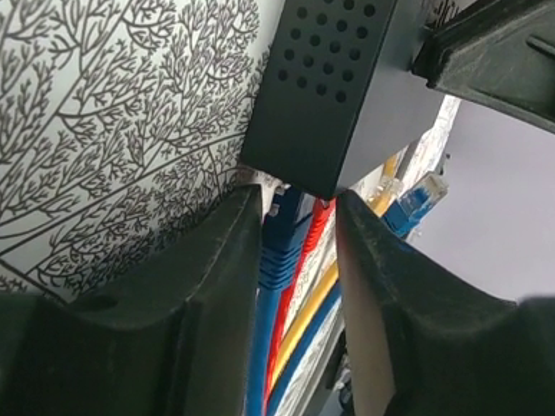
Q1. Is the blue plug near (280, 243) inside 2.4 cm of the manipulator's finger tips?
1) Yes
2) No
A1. 1

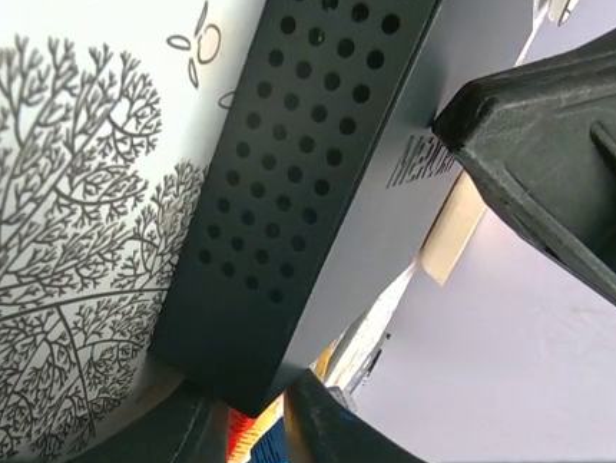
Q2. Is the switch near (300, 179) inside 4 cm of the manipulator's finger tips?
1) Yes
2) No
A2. 2

